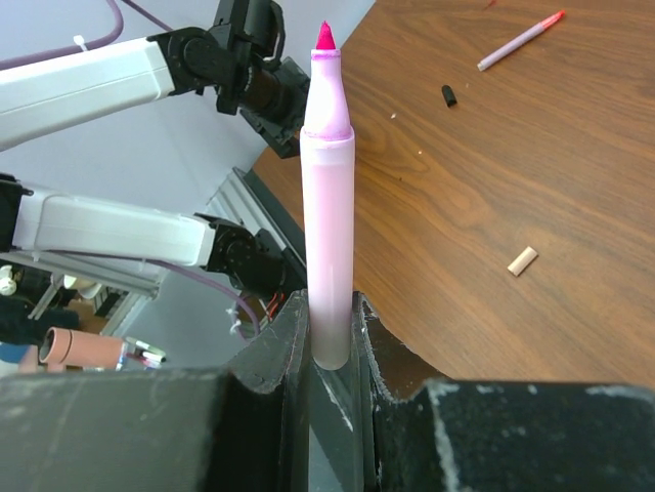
Can you tell if point (201, 133) is closer to the camera than point (165, 409)? Reply YES or NO. Answer: NO.
Does point (415, 75) sit beyond the 30 centimeters mark from the camera? Reply YES or NO. Answer: YES.
Which is closer to where the photo was taken from, point (498, 319) or point (16, 291)? Answer: point (498, 319)
Can you tell how far point (445, 232) is from the camera in centimetres? Roughly is fine. Answer: 47
Work out how far point (395, 177) is from the camera's viewpoint. Measure in centimetres. Roughly is fine. Answer: 54
Kindly provide the distance between point (445, 232) and point (201, 133). Measure in centimetres. Roughly is fine. Answer: 48
